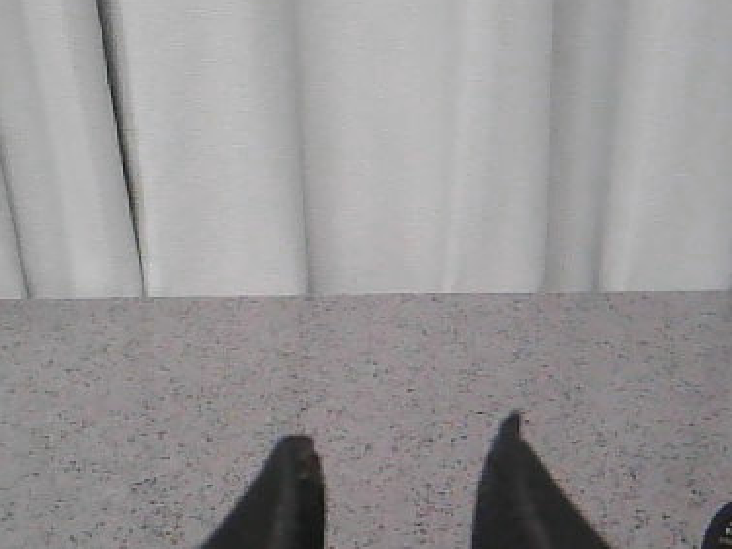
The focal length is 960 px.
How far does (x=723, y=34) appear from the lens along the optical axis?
58.1 centimetres

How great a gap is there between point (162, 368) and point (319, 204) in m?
0.157

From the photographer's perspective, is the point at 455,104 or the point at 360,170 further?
the point at 360,170

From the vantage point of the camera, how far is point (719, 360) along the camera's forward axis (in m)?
0.577

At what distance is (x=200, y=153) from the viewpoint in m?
0.586

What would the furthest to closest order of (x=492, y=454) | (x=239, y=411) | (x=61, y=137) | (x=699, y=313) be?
1. (x=699, y=313)
2. (x=61, y=137)
3. (x=239, y=411)
4. (x=492, y=454)

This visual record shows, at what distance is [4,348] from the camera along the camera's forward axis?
578 millimetres

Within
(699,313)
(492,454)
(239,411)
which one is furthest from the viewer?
(699,313)

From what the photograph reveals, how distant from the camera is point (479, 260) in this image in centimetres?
63.4

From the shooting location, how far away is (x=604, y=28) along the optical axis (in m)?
0.588

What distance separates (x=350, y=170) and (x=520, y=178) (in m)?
0.113

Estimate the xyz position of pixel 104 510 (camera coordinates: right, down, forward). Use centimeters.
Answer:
(-12.0, 10.9, 45.8)

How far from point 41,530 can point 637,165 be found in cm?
40.4

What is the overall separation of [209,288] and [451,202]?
16.8 centimetres

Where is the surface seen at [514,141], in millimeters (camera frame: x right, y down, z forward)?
(92, -82, 590)

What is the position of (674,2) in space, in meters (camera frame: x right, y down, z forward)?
(0.182, -0.160, 0.556)

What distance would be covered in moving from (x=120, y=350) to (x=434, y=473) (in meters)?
0.209

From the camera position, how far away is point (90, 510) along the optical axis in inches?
18.03

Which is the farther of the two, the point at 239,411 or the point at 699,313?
the point at 699,313

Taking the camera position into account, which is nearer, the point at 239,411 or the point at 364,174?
the point at 239,411

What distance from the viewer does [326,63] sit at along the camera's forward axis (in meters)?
0.608

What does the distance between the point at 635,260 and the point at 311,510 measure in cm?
57.5

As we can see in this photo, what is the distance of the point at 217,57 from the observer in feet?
1.833
